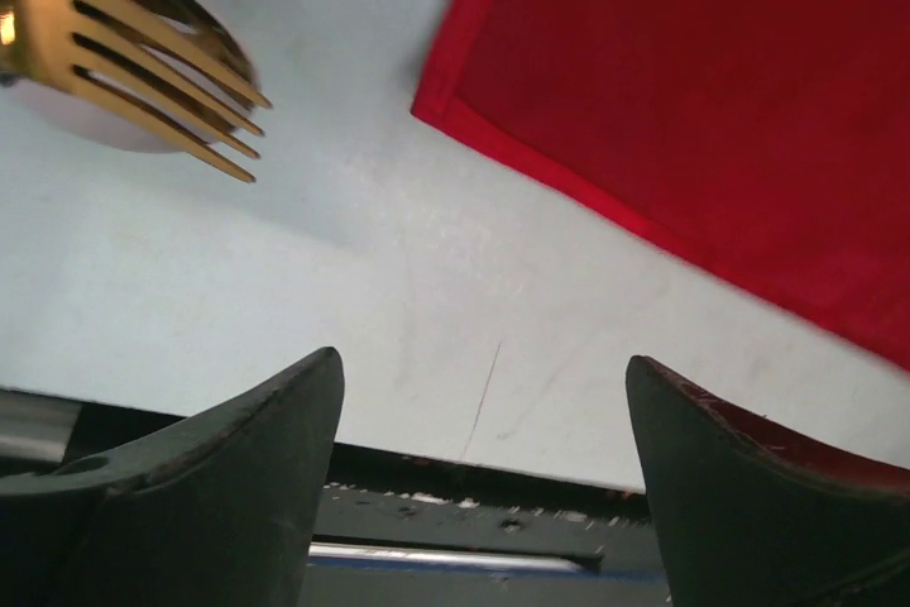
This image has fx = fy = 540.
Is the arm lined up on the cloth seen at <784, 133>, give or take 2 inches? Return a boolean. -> false
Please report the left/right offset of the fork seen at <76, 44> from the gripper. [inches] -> left 3.3 inches
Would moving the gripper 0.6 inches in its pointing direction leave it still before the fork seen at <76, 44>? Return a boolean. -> true
